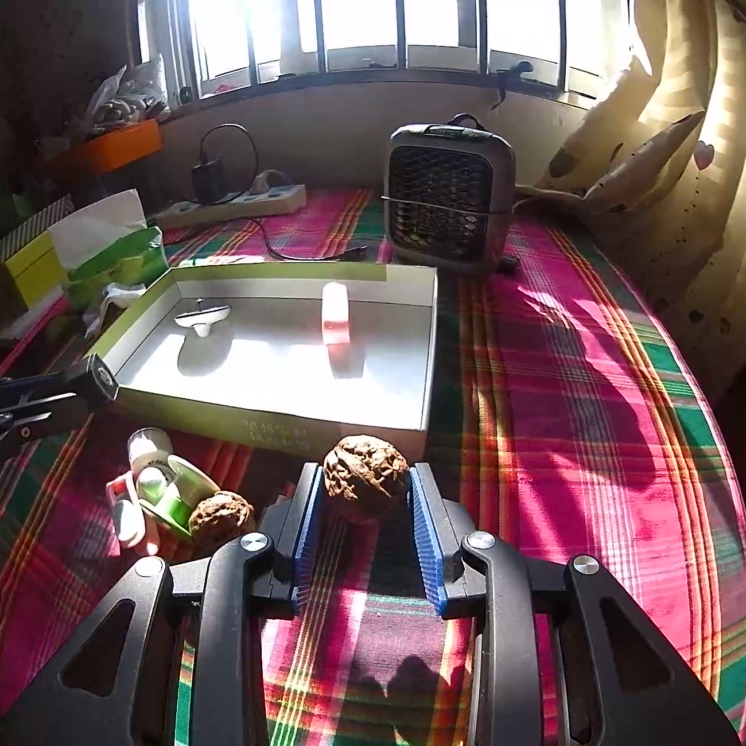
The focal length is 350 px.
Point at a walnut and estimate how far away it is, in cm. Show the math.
Position in the image: (366, 475)
Opposite edges: (366, 435), (366, 523)
Size in pixels = 523 - 435 = 88 px
Actual size ≈ 3.0 cm
Distance = focal length × actual size / size in pixels = 350 × 3.0 / 88 = 11.9 cm
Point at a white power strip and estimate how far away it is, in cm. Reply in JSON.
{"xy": [280, 200], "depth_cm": 44.2}
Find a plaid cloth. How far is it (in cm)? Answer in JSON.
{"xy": [573, 434], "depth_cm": 18.2}
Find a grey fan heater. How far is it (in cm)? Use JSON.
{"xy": [449, 177], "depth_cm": 24.6}
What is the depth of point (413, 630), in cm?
12.1
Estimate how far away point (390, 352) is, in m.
0.23
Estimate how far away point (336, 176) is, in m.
0.56
